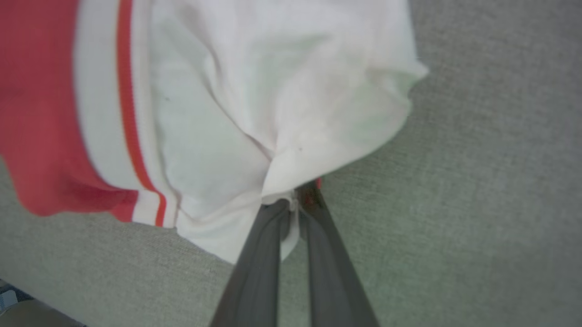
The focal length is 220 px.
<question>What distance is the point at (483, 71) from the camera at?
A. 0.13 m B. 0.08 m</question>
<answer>B</answer>
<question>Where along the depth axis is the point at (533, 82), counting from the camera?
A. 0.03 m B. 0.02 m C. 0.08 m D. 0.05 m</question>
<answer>C</answer>
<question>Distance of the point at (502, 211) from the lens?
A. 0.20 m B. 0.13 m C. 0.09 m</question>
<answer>C</answer>
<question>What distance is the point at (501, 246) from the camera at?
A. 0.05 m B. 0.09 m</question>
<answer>B</answer>
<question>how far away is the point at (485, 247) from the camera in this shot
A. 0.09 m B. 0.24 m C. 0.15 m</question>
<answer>A</answer>
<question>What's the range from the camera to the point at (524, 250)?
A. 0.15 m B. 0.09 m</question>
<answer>B</answer>
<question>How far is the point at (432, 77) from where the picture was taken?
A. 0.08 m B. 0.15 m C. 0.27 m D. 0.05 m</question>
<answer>A</answer>
